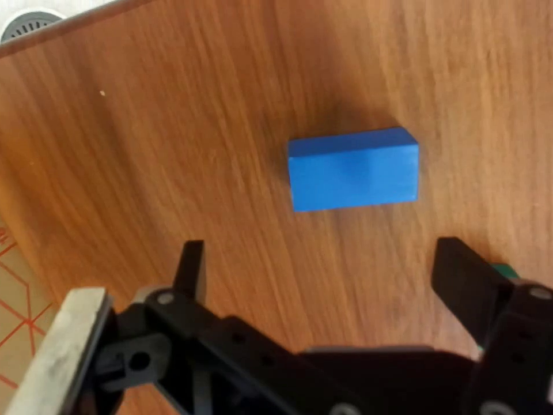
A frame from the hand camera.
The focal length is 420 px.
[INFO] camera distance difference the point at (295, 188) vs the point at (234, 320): 11 centimetres.
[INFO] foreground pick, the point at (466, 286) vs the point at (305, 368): The point at (305, 368).
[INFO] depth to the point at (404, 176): 20 centimetres.
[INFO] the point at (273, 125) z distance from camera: 22 centimetres.
